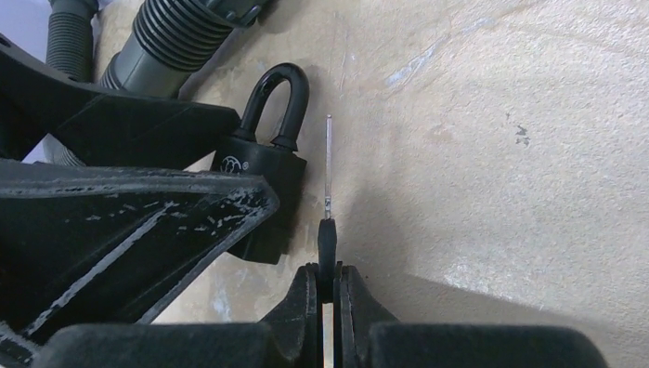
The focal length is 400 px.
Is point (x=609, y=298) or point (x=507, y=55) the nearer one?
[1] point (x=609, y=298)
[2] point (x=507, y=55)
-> 1
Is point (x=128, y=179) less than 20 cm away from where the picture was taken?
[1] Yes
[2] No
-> 1
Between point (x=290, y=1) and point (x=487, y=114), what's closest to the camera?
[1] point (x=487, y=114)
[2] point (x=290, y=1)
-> 1
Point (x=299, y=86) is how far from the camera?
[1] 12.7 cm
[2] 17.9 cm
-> 2
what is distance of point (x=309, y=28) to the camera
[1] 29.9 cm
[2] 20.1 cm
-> 2
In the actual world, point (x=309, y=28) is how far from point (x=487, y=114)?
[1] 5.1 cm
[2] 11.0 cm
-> 2
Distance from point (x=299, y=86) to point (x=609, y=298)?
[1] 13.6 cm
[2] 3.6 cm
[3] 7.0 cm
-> 1
